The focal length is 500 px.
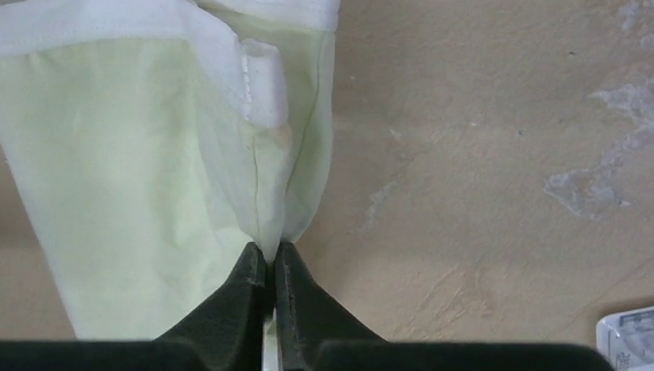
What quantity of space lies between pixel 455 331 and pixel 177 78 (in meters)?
0.176

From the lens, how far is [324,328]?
0.271 feet

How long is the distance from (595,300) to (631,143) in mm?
81

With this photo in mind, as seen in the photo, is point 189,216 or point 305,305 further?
point 189,216

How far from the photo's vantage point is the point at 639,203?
8.44 inches

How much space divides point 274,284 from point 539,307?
0.572ft

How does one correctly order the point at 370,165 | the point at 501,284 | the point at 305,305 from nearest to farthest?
the point at 305,305 → the point at 370,165 → the point at 501,284

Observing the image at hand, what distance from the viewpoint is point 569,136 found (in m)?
0.197

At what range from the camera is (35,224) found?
0.200 meters

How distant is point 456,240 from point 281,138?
0.116 metres

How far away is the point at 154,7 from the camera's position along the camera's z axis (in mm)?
157

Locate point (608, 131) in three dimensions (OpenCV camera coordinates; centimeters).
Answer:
(10.4, -2.0, 19.7)

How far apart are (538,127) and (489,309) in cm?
9.3

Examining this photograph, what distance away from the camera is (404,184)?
0.672ft

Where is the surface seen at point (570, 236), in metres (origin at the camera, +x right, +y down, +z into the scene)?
(0.102, 0.022, 0.222)

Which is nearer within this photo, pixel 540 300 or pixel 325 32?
pixel 325 32

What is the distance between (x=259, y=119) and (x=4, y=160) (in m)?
0.127

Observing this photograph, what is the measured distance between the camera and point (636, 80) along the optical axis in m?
0.187

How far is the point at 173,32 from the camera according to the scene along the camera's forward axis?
0.161 m

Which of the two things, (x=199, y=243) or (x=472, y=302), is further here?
(x=472, y=302)

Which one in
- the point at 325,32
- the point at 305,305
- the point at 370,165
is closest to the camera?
the point at 305,305

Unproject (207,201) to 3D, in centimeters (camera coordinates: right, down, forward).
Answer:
(-4.7, 0.6, 19.3)

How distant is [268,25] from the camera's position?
0.158m
